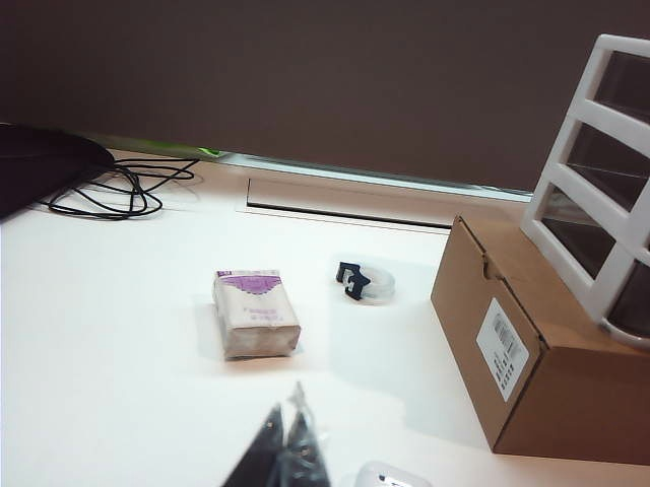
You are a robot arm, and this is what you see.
depth from camera for the purple label
Use centimeters. Format: JSON Answer: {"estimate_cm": 36.1}
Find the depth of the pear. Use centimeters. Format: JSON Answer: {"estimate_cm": null}
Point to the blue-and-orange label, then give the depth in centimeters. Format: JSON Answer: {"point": null, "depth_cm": null}
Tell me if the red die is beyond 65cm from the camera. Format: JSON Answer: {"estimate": null}
